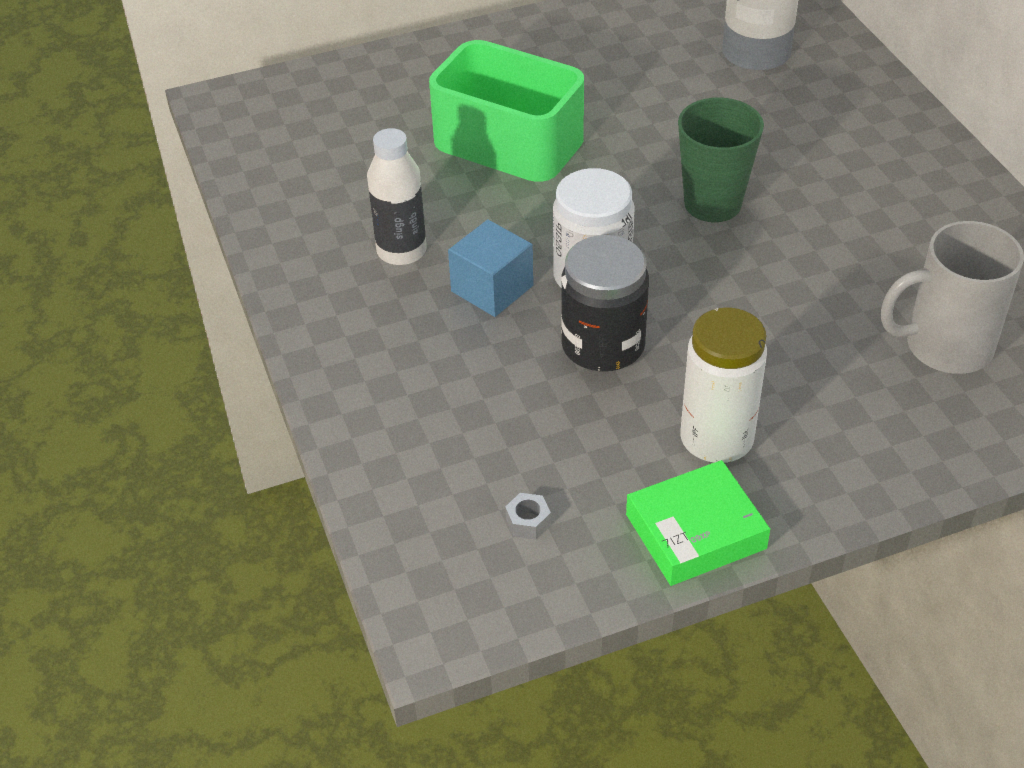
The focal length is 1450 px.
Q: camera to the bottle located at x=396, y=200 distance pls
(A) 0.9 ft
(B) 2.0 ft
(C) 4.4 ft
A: (C) 4.4 ft
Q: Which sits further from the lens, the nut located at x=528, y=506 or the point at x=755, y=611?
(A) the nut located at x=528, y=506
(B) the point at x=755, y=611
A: (B) the point at x=755, y=611
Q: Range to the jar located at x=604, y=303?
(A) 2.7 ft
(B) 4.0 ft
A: (B) 4.0 ft
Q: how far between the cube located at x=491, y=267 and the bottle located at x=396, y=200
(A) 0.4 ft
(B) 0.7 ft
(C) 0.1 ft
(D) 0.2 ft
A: (A) 0.4 ft
